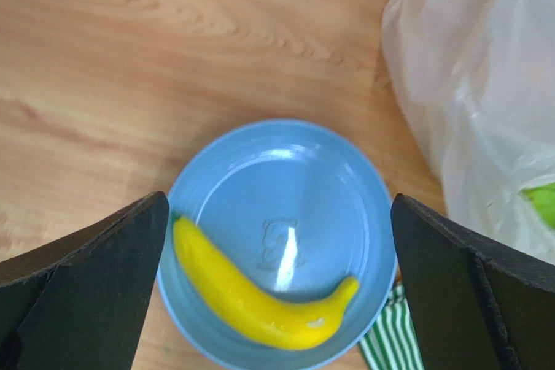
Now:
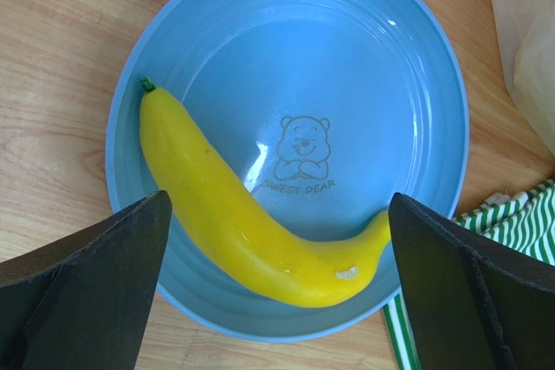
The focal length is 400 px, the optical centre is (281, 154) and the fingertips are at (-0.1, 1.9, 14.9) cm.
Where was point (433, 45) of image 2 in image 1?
[360, 164]
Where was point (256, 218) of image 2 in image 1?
[248, 290]
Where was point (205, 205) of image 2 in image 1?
[213, 285]
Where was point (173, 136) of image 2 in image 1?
[191, 245]
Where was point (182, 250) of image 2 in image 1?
[208, 318]
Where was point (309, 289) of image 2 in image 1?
[289, 335]
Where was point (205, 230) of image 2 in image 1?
[217, 301]
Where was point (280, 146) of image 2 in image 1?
[264, 241]
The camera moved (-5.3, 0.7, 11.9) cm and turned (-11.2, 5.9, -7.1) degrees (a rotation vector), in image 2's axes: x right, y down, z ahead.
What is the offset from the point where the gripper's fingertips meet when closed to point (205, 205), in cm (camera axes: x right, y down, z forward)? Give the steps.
In image 1: (213, 285)
Lens distortion: small
Without the rotation = (213, 285) rotated by (11.2, -5.9, 7.1) degrees = (163, 193)
Disparity in x = 163 − 205 = -42 px
Pixels from centre = 163 − 281 = -118 px
Depth = (focal length × move right − pixels from centre × move ahead) / disparity = (400 × (-5.3) − (-118) × 11.9) / (-42) = (-2120 − (-1404.2)) / (-42) = -715.8 / (-42) = 17.0 cm
Right of the camera = (x − centre x) × depth / focal length = (205 − 281) × 17.0 / 400 = -3.2 cm
Down from the camera = (y − centre y) × depth / focal length = (205 − 154) × 17.0 / 400 = 2.2 cm
Offset = (right, down, depth) − fingertips = (-3.2, 2.2, 17.0) − (-0.1, 1.9, 14.9) = (-3.1, 0.3, 2.1) cm
Would the fingertips close on that exact spot? no
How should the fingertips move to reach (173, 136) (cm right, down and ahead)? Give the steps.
In image 1: (191, 245)
Lens distortion: small
Without the rotation = (191, 245) rotated by (11.2, -5.9, 7.1) degrees = (143, 153)
Disparity in x = 143 − 173 = -30 px
Pixels from centre = 143 − 281 = -138 px
Depth = (focal length × move right − pixels from centre × move ahead) / disparity = (400 × (-5.3) − (-138) × 11.9) / (-30) = (-2120 − (-1642.2)) / (-30) = -477.8 / (-30) = 15.9 cm
Right of the camera = (x − centre x) × depth / focal length = (173 − 281) × 15.9 / 400 = -4.3 cm
Down from the camera = (y − centre y) × depth / focal length = (136 − 154) × 15.9 / 400 = -0.7 cm
Offset = (right, down, depth) − fingertips = (-4.3, -0.7, 15.9) − (-0.1, 1.9, 14.9) = (-4.2, -2.6, 1.0) cm
Would the fingertips close on that exact spot? no
